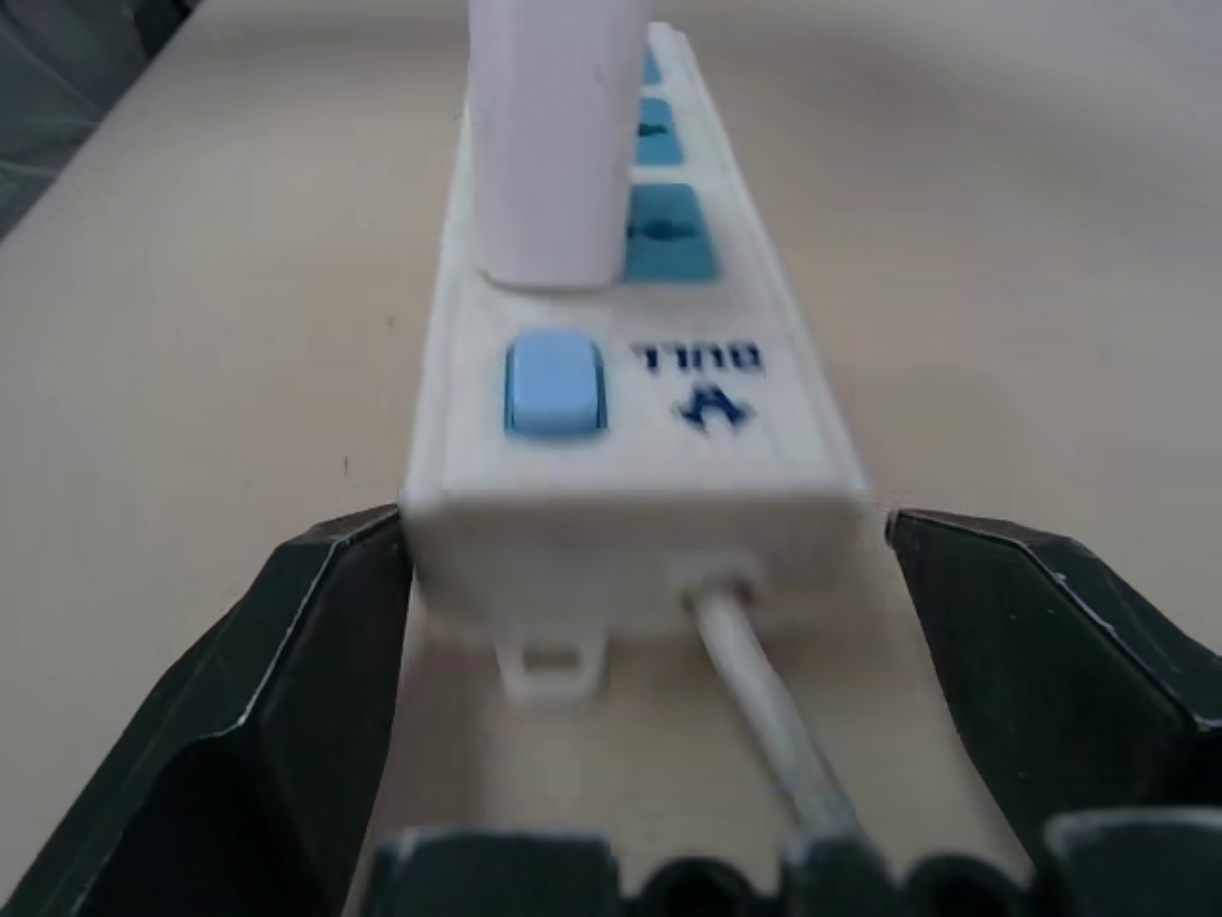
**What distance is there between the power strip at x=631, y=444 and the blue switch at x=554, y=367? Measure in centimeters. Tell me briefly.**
Approximately 1.3 cm.

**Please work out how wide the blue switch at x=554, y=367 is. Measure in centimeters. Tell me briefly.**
The blue switch at x=554, y=367: about 1.1 cm.

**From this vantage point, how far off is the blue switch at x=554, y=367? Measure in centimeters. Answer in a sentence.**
It's roughly 9.0 cm from the lens.

